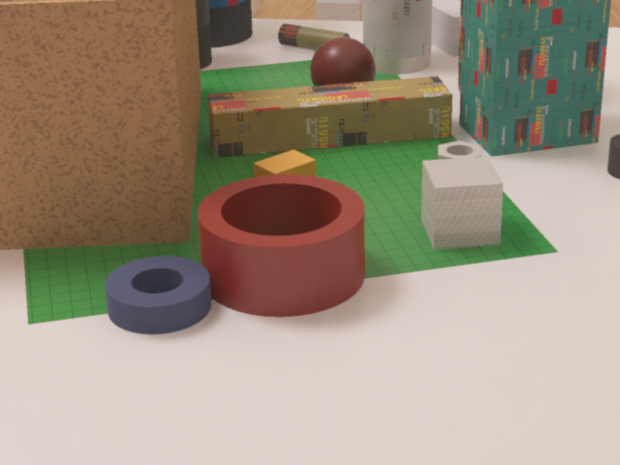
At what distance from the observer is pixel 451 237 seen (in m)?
0.82

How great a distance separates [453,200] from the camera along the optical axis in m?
0.81

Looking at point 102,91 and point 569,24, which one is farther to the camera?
point 569,24

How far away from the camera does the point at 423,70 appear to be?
44.87 inches

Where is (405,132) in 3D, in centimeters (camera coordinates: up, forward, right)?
(8.0, 98.4, 7.6)

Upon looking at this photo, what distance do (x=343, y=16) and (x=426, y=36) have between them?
4.927 ft

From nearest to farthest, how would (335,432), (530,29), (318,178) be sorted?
(335,432) < (318,178) < (530,29)

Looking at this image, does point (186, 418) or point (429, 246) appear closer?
point (186, 418)

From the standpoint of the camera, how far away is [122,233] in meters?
0.83

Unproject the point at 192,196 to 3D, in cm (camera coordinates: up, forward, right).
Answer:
(2.7, 89.9, -8.6)

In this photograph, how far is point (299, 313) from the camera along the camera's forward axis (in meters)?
0.75

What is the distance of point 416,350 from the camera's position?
0.71m

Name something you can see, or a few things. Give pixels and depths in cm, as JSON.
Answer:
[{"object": "ball", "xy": [342, 62], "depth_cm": 103.1}, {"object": "battery", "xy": [306, 36], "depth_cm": 118.8}]

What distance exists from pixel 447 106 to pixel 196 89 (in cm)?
20.8

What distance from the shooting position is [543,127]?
0.96 meters

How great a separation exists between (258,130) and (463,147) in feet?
0.53

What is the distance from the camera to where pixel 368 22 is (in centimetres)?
112.4

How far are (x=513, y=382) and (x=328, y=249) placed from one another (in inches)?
5.39
